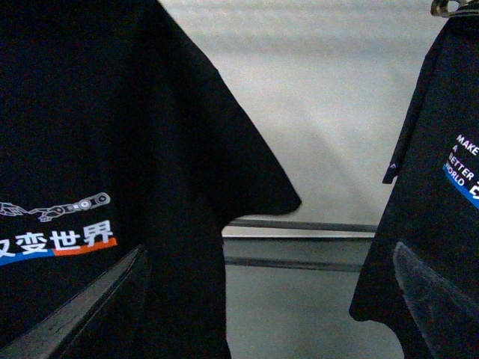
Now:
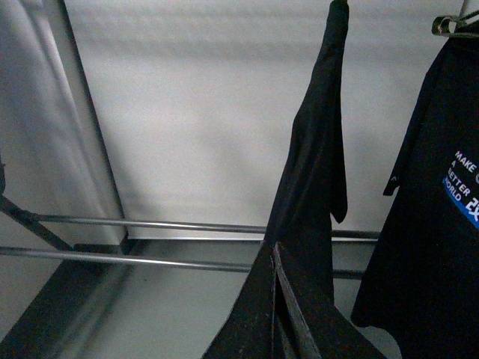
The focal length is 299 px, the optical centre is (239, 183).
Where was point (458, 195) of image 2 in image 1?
[461, 180]
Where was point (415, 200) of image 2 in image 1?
[415, 189]
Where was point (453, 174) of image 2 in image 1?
[454, 159]
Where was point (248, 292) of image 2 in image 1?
on the gripper
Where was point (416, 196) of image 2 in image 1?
[417, 184]
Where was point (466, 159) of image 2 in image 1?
[469, 142]
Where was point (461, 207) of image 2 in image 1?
[465, 192]
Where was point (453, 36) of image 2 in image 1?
[452, 15]
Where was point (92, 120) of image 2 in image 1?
hidden
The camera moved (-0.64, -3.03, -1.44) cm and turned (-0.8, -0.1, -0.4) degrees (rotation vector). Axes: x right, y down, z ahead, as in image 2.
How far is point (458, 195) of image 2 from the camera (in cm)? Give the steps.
Match in image 1: (461, 180)
Lens distortion: small
Without the rotation = (461, 180) rotated by (0.8, 0.1, 0.4) degrees = (462, 177)
Disparity in y = 177 − 195 = -18 px
Pixels from centre = 177 − 183 = -6 px
Depth = (focal length × move down − pixels from centre × move ahead) ÷ disparity = (299 × (-3.03) − (-6) × (-1.44)) ÷ (-18) = (-905.97 − 8.64) ÷ (-18) = -914.61 ÷ (-18) = 50.8 cm
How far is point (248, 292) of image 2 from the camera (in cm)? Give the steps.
Match in image 1: it moves with the camera, so can't triangulate
Depth ≈ 7.4 cm
